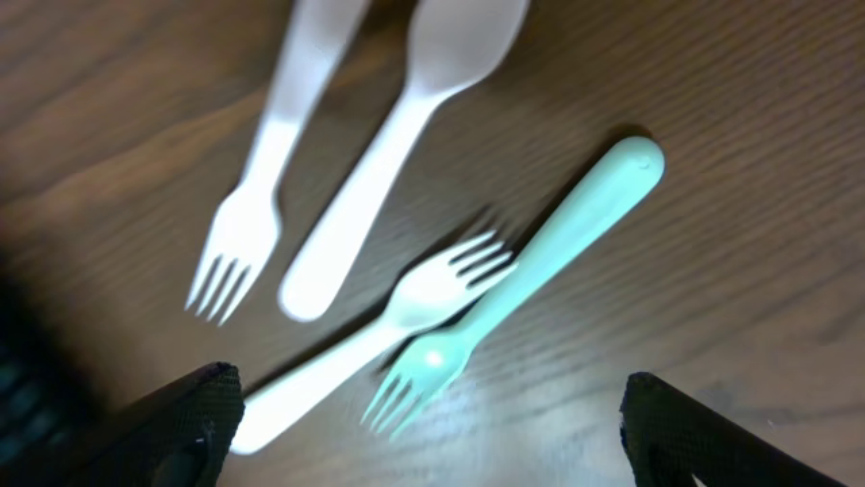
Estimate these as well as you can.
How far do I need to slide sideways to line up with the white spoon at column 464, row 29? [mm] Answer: 12 to the right
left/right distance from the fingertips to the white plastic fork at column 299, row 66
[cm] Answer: 4.9 to the left
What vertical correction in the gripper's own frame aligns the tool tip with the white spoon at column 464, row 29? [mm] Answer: 75 up
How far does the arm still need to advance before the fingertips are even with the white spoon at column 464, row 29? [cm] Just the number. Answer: 10.2
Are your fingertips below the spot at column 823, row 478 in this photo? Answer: no
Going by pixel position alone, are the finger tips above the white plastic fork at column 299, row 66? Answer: no
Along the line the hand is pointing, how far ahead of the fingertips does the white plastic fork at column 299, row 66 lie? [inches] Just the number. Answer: 4.1
